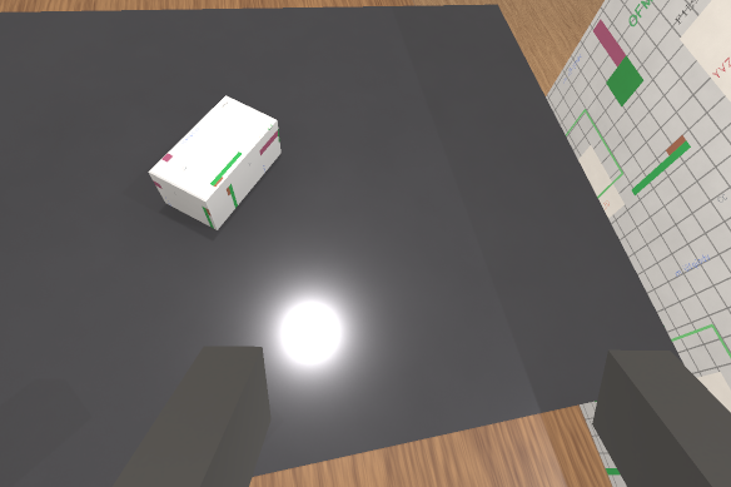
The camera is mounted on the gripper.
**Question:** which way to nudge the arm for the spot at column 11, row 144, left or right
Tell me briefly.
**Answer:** Left!

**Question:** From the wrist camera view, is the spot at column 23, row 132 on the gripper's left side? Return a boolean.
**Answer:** True

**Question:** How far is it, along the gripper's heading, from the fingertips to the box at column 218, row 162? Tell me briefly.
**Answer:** About 0.145 m along the axis.

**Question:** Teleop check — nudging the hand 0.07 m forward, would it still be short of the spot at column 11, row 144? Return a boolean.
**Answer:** True

